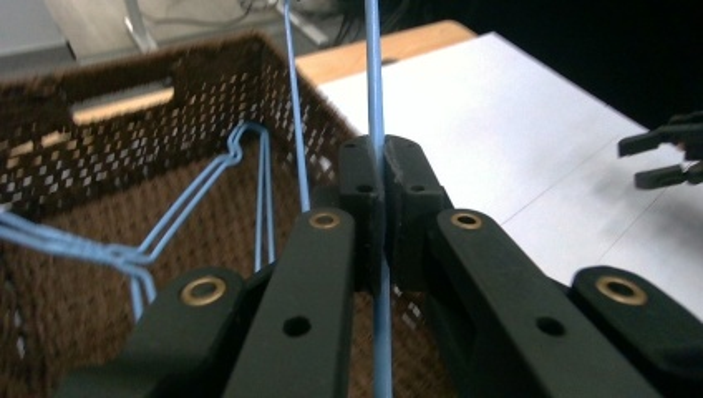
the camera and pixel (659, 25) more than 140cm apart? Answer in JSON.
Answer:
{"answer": false}
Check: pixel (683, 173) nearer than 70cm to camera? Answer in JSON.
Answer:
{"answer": true}
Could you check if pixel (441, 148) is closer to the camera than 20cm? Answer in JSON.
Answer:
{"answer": false}
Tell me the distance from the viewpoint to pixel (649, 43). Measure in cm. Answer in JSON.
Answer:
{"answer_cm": 74.6}
